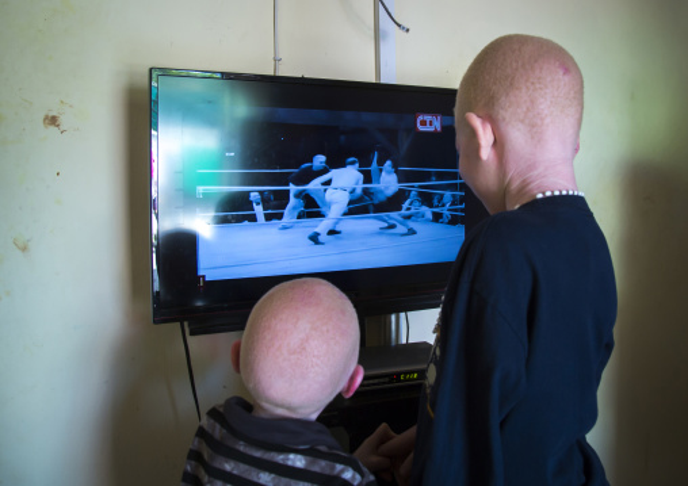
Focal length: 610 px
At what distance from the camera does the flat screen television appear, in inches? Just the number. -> 41.0
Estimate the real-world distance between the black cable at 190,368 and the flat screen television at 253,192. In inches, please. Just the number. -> 13.4
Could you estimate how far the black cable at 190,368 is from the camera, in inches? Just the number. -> 43.5
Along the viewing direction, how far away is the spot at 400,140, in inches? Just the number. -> 45.5
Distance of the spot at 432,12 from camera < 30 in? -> No
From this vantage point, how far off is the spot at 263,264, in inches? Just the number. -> 41.7
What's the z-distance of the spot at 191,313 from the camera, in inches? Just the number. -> 40.2
